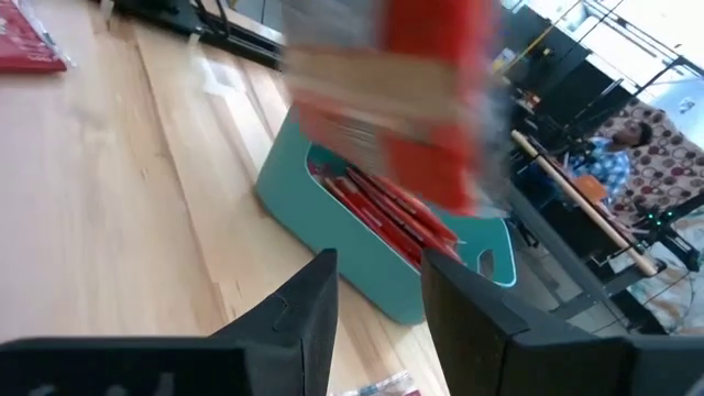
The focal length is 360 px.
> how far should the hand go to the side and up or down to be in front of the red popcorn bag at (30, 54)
Along its own axes, the gripper should go toward the red popcorn bag at (30, 54) by 283 mm to the left and 66 mm up.
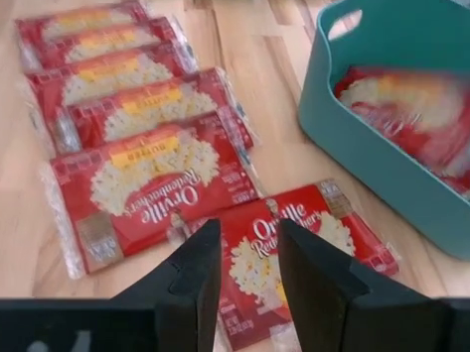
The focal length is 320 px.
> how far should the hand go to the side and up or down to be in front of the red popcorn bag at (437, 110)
Along its own axes, the gripper should go toward the red popcorn bag at (437, 110) by 197 mm to the right and 6 mm up.
